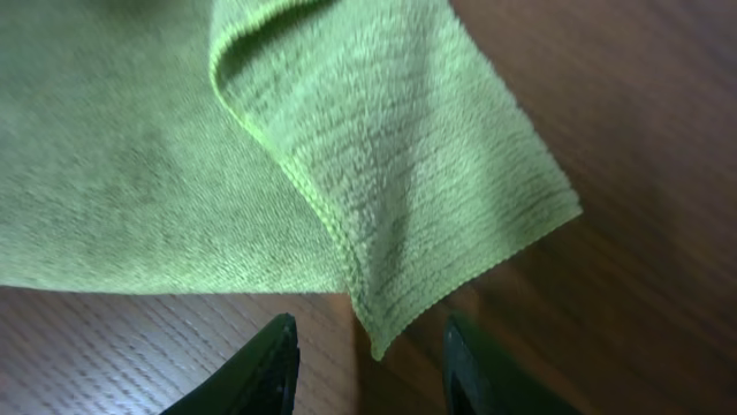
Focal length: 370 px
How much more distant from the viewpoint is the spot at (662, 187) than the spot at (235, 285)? 0.024 meters
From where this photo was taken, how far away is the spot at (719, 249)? 0.151 meters
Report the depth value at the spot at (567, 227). 0.149 meters
